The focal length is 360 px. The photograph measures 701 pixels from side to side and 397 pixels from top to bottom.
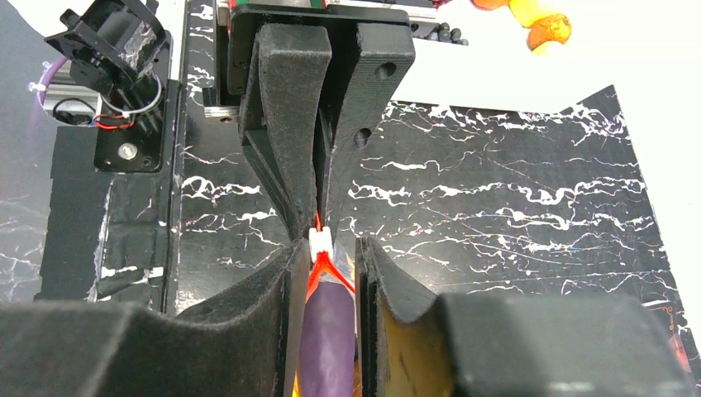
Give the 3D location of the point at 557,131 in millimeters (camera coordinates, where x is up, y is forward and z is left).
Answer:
(114, 571, -332)

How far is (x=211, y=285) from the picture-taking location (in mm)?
396

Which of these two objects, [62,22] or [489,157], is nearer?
[62,22]

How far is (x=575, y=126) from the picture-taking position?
582mm

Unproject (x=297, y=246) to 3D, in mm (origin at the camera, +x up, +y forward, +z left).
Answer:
(-17, 137, 20)

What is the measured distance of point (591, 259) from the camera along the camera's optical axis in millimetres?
516

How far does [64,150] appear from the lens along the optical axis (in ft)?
1.320

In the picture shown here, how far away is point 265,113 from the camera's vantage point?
5.00 inches

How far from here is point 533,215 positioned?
51.5cm

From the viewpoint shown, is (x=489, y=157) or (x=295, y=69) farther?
(x=489, y=157)

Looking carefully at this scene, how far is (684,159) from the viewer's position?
554 millimetres

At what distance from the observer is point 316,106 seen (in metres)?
0.128

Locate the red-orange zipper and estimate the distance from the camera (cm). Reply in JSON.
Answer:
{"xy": [315, 270], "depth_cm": 16.1}

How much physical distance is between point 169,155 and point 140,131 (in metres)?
0.043

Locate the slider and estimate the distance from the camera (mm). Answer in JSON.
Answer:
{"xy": [321, 241], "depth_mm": 161}

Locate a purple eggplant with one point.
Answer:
(328, 331)

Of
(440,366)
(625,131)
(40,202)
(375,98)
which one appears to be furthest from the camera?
(625,131)

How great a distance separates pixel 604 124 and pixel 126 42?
69.1 cm

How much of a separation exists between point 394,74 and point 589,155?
1.895 feet

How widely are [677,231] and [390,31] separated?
67.1 centimetres
